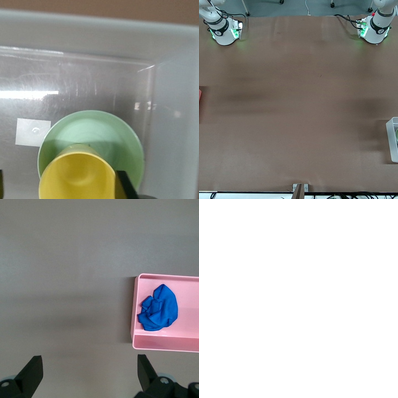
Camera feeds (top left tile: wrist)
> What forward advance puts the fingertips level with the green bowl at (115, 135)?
0.121 m
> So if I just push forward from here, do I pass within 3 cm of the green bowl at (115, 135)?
no
